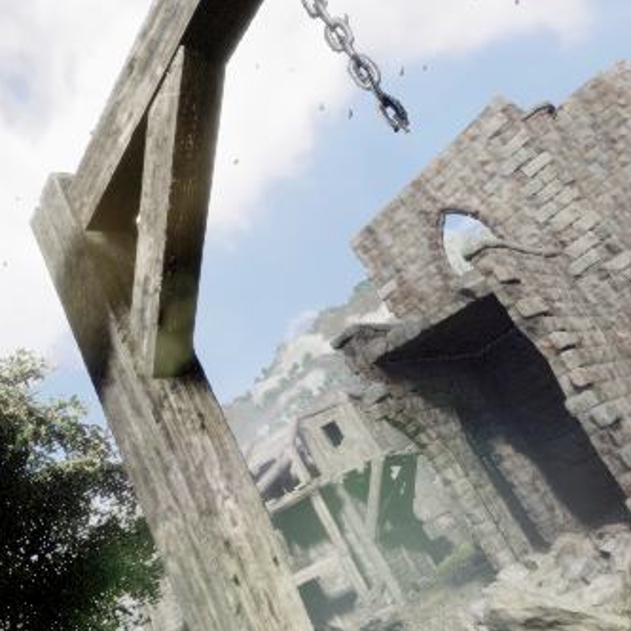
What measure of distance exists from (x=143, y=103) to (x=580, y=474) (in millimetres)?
17793

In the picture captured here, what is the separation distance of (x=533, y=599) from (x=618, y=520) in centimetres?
630

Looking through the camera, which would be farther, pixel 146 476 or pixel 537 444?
pixel 537 444

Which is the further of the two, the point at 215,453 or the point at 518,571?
the point at 518,571

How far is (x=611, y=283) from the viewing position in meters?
17.1

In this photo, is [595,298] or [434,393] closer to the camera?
[434,393]

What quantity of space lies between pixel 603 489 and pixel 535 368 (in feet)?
11.7

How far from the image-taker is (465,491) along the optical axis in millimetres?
13904

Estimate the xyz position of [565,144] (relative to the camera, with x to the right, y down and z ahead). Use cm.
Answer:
(632, -432, 1819)

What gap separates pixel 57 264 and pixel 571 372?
12.0 metres

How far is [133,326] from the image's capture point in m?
2.00

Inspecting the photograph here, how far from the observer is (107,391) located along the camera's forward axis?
2.05m

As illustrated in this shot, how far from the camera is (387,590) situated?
22536 millimetres

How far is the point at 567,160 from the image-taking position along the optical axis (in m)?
18.1

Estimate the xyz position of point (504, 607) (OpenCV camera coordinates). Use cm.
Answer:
(289, 462, 967)

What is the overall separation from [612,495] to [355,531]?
972 centimetres

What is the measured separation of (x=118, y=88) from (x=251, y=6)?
19.4 inches

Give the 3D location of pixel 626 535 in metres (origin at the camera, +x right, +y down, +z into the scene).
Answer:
(5.12, 3.79, 10.94)

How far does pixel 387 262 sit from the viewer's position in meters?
20.8

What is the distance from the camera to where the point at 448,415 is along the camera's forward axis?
50.6ft

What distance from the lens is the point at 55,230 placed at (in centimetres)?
224

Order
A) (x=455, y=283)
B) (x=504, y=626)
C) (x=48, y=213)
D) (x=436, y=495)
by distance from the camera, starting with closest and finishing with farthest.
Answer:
(x=48, y=213), (x=504, y=626), (x=455, y=283), (x=436, y=495)

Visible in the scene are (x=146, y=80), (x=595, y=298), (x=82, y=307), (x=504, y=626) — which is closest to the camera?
(x=146, y=80)
